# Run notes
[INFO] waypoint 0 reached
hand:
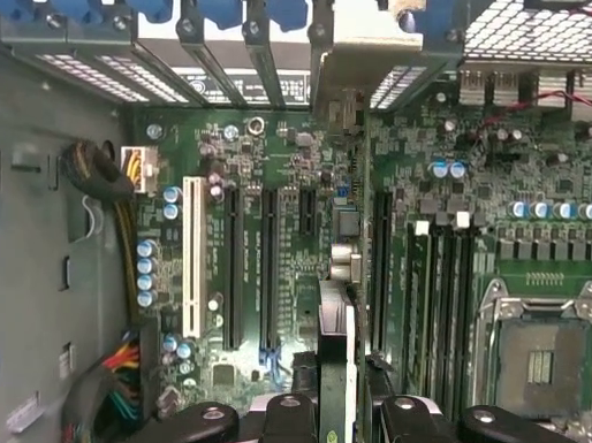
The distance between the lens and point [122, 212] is 0.242 m.
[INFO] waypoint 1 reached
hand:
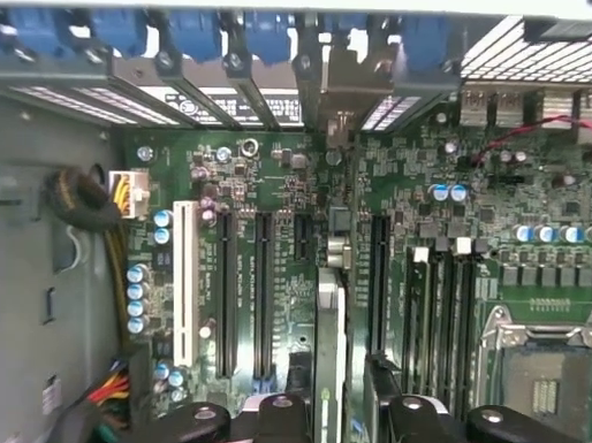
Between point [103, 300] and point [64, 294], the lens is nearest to point [64, 294].
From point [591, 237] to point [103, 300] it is 0.258 m.
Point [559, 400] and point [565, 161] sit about 0.132 m from each other.
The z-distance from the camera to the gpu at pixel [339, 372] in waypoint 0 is 0.129 m.
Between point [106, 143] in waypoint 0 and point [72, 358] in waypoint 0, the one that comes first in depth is point [72, 358] in waypoint 0.
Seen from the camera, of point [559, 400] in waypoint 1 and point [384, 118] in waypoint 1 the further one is point [559, 400] in waypoint 1.
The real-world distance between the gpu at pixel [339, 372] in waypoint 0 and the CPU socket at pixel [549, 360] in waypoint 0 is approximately 0.187 m.
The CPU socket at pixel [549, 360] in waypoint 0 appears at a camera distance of 0.253 m.
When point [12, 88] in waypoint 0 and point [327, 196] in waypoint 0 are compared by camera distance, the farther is point [327, 196] in waypoint 0.
